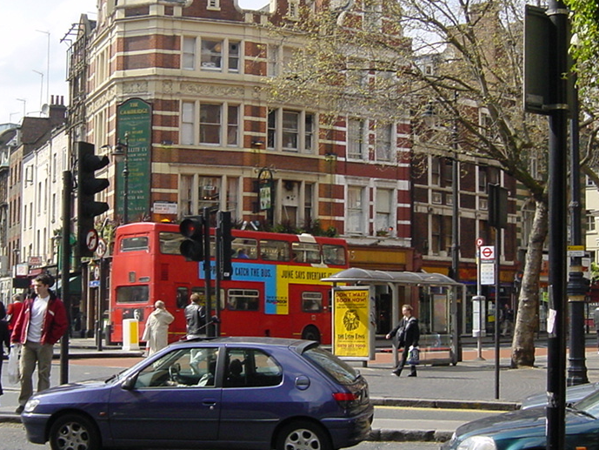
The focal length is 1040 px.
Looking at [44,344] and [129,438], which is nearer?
[129,438]

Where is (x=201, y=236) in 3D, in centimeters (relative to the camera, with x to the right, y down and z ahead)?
(-163, 19, 1742)

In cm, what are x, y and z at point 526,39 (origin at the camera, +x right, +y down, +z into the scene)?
(123, -100, 557)

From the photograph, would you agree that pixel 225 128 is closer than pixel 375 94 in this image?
No

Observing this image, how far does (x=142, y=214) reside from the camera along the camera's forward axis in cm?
4466

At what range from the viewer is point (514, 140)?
25.4 m

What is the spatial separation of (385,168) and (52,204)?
1791cm

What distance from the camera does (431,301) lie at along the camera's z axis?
5337cm

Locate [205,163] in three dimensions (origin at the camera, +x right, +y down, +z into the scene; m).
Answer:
(-4.14, -2.73, 46.14)

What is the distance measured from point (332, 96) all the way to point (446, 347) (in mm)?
16550

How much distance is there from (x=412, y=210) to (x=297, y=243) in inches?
775

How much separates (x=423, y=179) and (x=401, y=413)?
125ft

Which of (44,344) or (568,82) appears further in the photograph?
(44,344)

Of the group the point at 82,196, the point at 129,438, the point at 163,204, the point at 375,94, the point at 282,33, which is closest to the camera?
the point at 129,438

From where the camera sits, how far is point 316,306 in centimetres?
3400

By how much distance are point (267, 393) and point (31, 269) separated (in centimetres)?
4854

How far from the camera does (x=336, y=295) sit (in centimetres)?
2871

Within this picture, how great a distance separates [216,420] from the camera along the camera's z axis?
11.1 metres

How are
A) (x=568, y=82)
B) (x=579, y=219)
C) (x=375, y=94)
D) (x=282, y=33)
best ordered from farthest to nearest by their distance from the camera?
1. (x=282, y=33)
2. (x=375, y=94)
3. (x=579, y=219)
4. (x=568, y=82)

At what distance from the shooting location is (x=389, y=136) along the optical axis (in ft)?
165

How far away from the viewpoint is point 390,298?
51975mm

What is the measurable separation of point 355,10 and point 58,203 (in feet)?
104

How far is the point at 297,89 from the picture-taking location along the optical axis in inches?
1045
